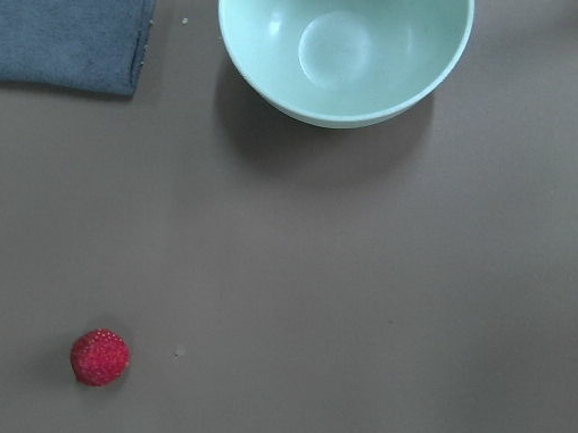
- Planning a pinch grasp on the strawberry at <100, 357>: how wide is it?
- About 3.1 centimetres across.
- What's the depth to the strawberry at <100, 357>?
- 28.4 centimetres.
